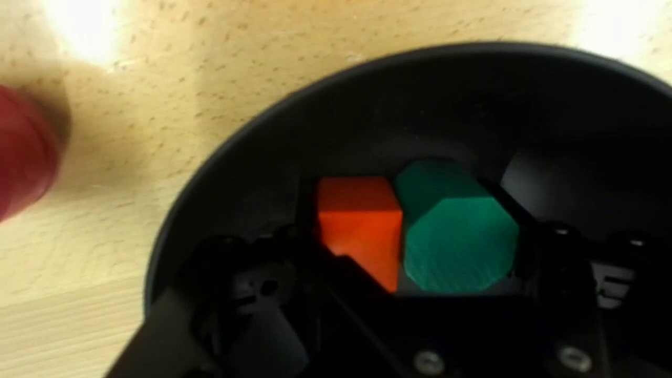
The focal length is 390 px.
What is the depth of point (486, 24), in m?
0.135
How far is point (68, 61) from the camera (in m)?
0.139
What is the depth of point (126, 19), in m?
0.133
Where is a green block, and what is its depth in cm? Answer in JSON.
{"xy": [460, 229], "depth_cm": 12.8}
